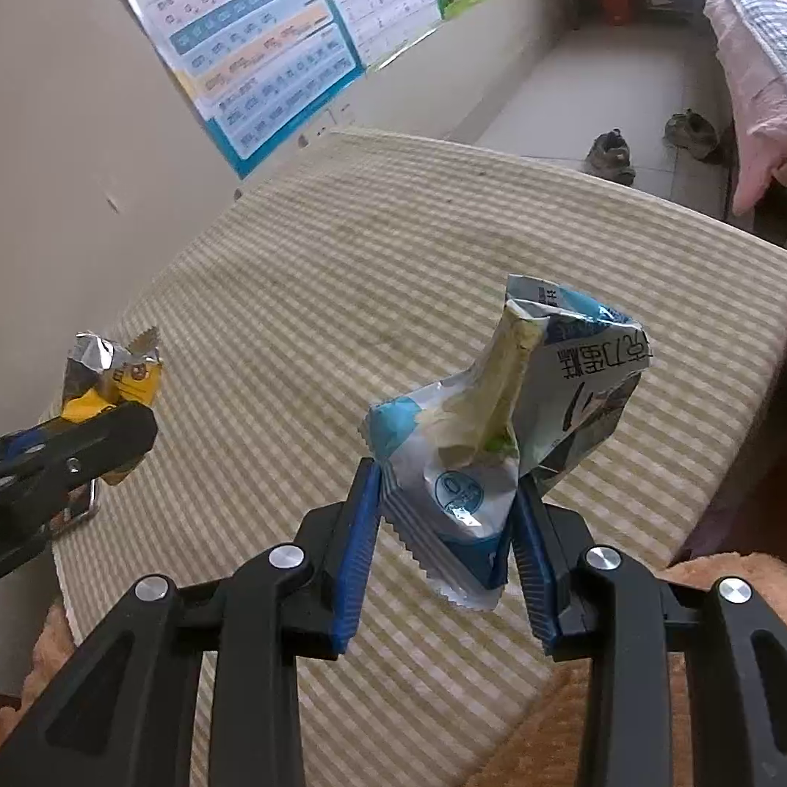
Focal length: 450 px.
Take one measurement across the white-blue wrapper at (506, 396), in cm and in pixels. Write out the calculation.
Physical size ≈ 7.8 cm
Edge pixels: (406, 545), (578, 291)
Size in the image = √((578 - 406)² + (545 - 291)²) = 307 px
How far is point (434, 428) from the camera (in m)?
0.12
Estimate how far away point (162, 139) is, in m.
0.52
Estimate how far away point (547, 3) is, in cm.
147.7
